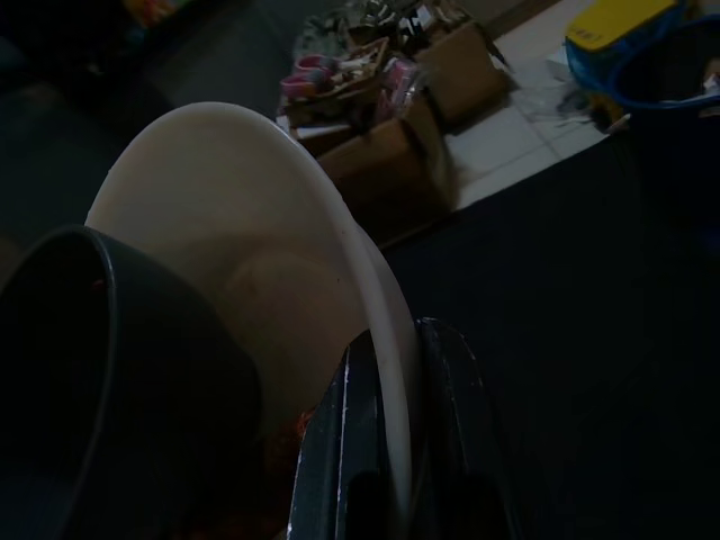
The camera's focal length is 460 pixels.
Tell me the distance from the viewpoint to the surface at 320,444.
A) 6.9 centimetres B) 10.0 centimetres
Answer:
A
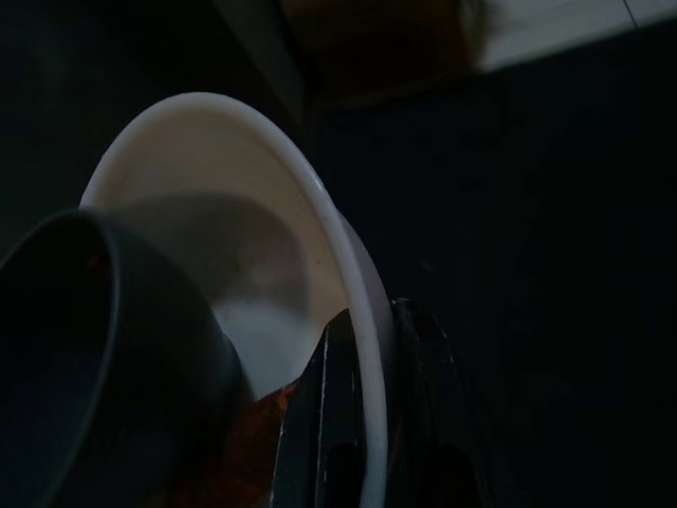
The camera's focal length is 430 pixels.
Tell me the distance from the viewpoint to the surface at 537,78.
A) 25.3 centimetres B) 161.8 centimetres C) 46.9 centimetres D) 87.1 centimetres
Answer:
D
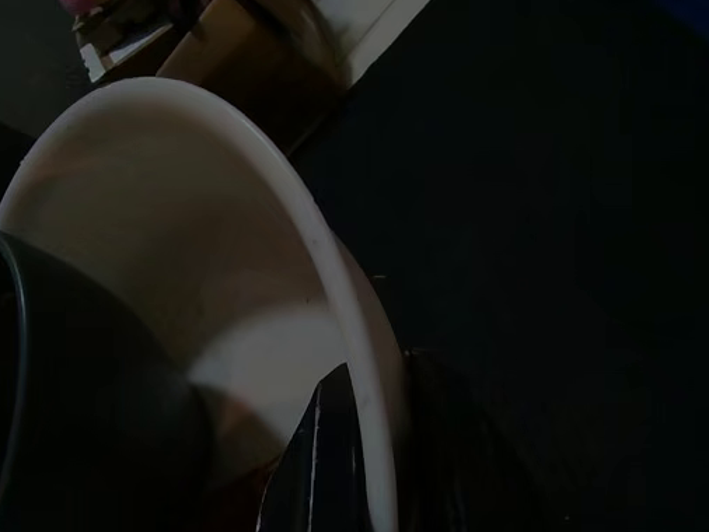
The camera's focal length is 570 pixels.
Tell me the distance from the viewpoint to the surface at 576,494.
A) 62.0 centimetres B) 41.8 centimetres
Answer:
A
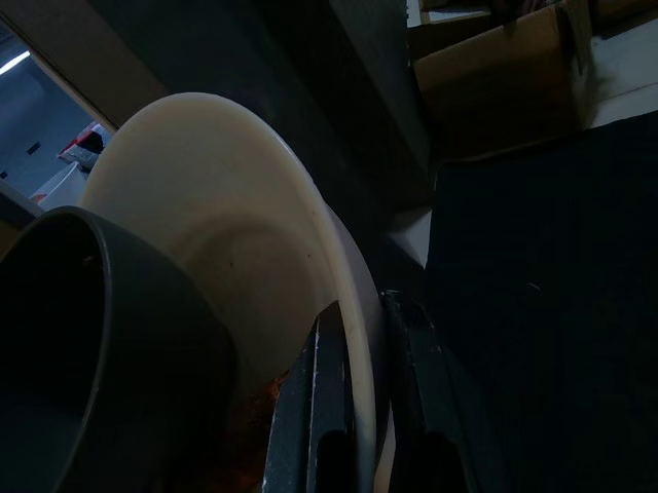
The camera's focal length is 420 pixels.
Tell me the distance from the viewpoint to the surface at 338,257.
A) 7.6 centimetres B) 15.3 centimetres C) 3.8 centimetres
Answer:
A
